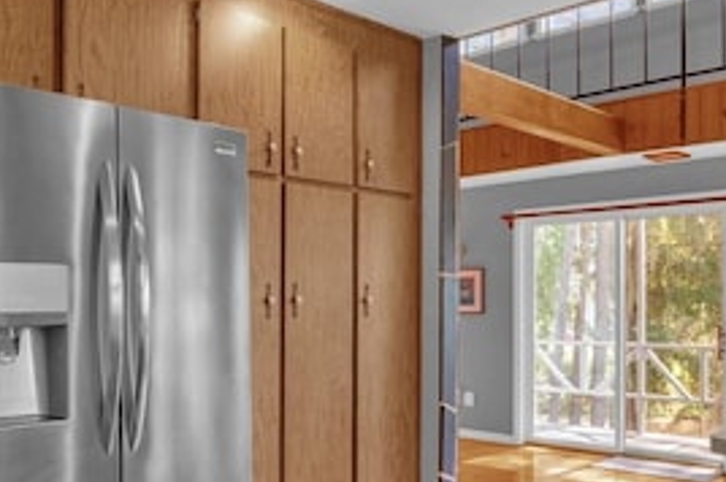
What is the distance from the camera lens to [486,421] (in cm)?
773

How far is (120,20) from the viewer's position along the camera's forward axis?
8.27ft

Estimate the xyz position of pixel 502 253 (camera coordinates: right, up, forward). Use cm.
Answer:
(125, -14, 779)

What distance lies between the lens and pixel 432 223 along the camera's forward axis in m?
3.58

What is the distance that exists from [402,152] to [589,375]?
446 centimetres

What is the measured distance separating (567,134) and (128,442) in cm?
388

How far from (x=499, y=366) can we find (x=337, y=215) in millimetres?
4849

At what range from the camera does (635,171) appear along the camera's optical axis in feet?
22.7

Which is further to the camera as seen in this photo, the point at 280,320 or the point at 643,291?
the point at 643,291

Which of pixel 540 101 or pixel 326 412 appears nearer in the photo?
pixel 326 412

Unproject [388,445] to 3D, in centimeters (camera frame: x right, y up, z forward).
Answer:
(10, -84, 333)

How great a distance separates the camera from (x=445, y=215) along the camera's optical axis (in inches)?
141

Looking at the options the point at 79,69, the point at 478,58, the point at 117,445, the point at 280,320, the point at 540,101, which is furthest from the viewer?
the point at 478,58

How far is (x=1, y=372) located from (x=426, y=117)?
7.26ft

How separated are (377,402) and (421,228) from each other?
77 centimetres

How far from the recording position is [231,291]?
2375 mm

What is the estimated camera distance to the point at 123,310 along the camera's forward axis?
2059 mm

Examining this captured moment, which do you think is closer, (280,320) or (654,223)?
(280,320)

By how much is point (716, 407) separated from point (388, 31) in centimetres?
456

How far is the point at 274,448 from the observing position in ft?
9.31

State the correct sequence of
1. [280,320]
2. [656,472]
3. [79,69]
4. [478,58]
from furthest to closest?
[478,58] > [656,472] > [280,320] > [79,69]

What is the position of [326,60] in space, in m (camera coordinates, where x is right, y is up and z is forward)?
(-0.15, 0.67, 3.23)

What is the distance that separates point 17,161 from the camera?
1.90m
